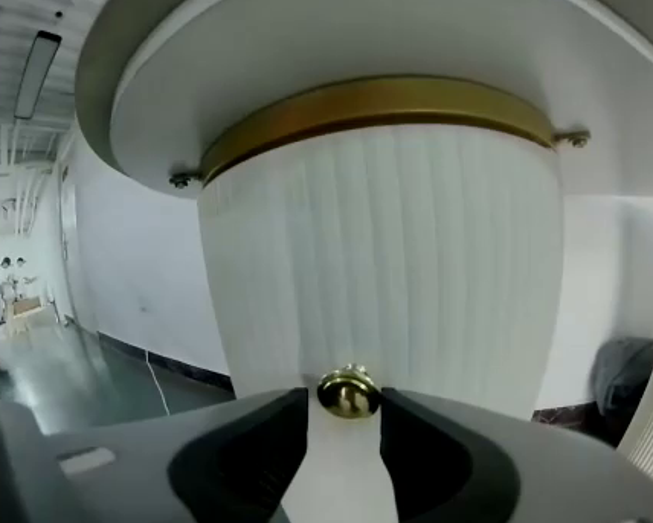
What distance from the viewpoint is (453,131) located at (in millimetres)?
88

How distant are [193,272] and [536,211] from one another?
1.070 meters

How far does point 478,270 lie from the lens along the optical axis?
0.097 meters

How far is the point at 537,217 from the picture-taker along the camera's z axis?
0.310 ft

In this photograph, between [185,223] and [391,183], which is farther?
[185,223]

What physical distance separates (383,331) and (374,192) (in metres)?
0.065

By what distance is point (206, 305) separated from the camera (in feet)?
3.016

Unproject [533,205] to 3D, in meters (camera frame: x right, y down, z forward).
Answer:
(0.108, -0.032, 0.094)

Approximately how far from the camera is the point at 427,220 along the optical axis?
97 mm

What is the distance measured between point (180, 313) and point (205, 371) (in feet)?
1.016

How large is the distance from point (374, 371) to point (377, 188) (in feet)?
0.291

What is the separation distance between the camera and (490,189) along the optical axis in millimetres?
93

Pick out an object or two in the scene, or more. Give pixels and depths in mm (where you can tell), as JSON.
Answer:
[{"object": "white fluted pedestal", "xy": [389, 269], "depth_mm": 102}, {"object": "dark bag", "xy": [635, 381]}, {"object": "round gold knob", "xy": [350, 394], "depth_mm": 99}]

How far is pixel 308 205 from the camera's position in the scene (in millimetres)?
105

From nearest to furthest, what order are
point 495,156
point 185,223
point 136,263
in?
point 495,156 < point 185,223 < point 136,263

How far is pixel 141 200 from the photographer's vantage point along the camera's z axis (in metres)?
1.003

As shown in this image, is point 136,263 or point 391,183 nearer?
point 391,183

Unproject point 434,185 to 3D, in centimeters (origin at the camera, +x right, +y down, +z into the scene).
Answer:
(4.8, -3.5, 9.5)
